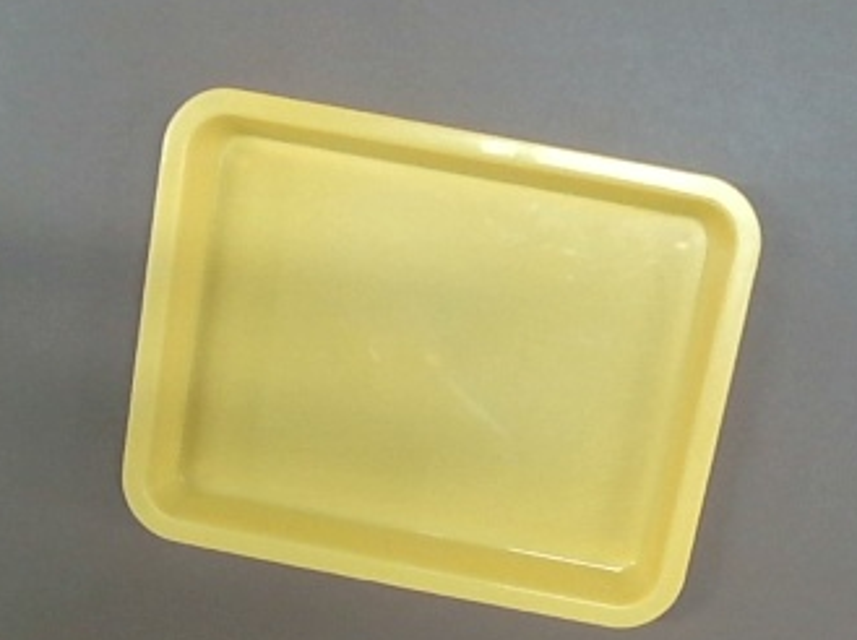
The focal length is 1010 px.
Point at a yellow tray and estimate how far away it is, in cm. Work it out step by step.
Position in the image: (438, 352)
Endpoints: (145, 303), (720, 413)
Size in the image = sqrt((720 - 145)^2 + (413 - 303)^2) = 585 px
Physical size ≈ 33.1 cm
Depth = focal length * physical size / size in the image = 1010 * 33.1 / 585 = 57.1 cm
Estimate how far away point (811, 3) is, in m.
0.546
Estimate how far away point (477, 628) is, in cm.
61.7
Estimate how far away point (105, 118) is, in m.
0.582
